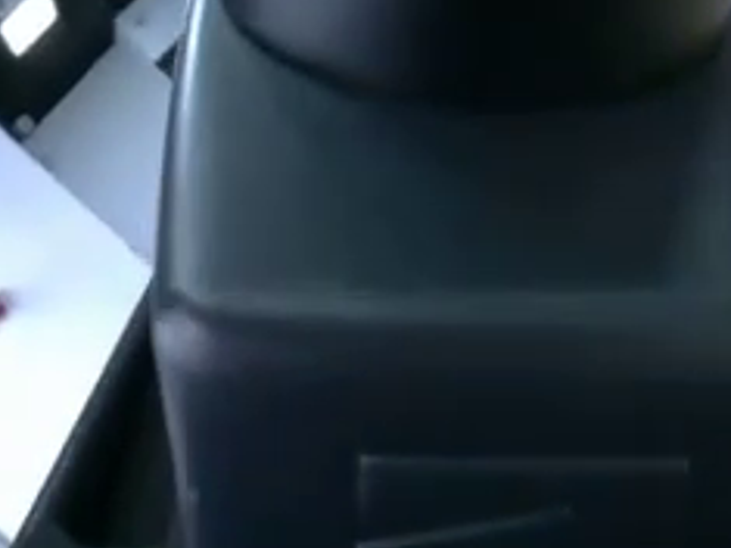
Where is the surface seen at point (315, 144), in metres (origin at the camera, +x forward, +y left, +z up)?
(0.058, 0.003, 0.007)

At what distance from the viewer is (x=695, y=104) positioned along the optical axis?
0.06 m

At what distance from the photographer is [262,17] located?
2.43 inches

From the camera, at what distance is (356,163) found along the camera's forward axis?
57 millimetres

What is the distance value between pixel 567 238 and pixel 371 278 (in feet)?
0.04

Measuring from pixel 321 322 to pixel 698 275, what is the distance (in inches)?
0.77

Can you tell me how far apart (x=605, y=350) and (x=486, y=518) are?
0.044 ft

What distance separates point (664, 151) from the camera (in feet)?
0.19

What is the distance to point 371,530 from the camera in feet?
0.19

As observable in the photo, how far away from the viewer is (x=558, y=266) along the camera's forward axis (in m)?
0.05

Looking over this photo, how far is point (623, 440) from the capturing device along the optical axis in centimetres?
5.4

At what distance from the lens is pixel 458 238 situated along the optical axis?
0.176 feet

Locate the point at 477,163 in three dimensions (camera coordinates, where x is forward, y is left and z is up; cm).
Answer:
(5.7, -0.6, 0.6)

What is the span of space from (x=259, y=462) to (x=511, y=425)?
0.01 metres

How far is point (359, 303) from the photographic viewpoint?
51 millimetres

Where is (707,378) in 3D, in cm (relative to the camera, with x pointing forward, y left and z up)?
(5.2, -1.7, -0.5)
